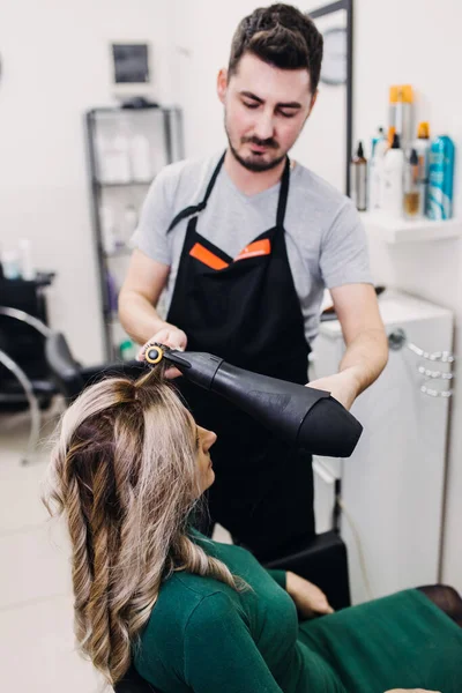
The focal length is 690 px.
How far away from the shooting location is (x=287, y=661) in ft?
3.86

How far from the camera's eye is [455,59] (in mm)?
1709

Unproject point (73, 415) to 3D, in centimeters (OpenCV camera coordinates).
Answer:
(-24, 10, 105)

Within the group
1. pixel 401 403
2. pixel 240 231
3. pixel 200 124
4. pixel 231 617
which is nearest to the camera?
pixel 231 617

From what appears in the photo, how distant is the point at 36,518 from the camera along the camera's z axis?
9.32 ft

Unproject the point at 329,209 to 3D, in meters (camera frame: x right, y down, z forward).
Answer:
(0.21, -0.28, 1.43)

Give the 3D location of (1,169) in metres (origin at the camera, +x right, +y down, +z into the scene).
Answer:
(-1.26, -0.97, 3.78)

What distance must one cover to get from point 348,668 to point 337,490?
0.66 m

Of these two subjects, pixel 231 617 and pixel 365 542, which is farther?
pixel 365 542

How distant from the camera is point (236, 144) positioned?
54.1 inches

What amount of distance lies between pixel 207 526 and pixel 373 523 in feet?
2.26

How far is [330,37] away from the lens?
2.18 meters

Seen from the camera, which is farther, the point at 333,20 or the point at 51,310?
the point at 51,310

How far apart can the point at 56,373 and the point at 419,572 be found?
139cm

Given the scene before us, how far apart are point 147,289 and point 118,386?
529 millimetres

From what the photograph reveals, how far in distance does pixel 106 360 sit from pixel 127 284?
2.65 meters

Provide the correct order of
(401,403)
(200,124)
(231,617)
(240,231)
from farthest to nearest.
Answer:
(200,124)
(401,403)
(240,231)
(231,617)

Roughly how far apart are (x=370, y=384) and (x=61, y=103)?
3143 mm

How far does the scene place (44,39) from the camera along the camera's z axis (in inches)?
145

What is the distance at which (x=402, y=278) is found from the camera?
2.07 m

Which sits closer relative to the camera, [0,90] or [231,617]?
[231,617]

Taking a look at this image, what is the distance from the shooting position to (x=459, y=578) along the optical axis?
6.68 feet

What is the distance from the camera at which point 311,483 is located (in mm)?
1535
